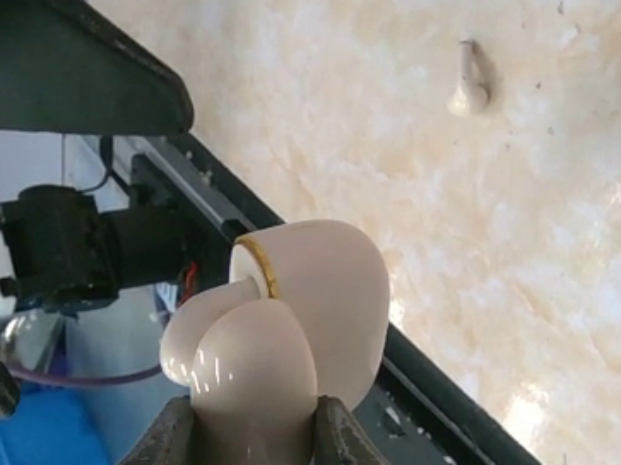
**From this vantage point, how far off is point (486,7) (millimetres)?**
325 millimetres

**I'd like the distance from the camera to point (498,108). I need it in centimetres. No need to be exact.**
33 centimetres

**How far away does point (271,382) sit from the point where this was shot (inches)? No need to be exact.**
5 inches

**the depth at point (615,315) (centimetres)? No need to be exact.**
29 centimetres

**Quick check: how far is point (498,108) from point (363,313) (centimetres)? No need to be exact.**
21 centimetres

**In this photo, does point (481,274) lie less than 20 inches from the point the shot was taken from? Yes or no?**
yes

